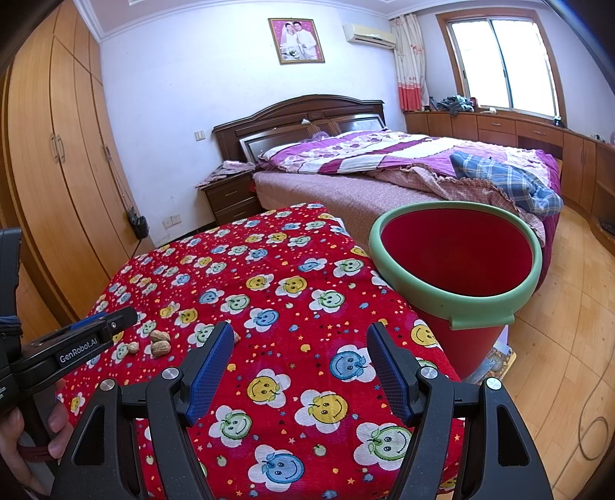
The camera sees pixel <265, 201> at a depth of 175.0 cm.
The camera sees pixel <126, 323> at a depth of 16.2 cm.
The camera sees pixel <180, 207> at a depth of 195.0 cm.
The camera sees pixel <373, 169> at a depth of 96.9 cm.
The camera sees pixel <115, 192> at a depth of 124.5 cm.
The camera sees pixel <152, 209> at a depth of 181.8 cm.
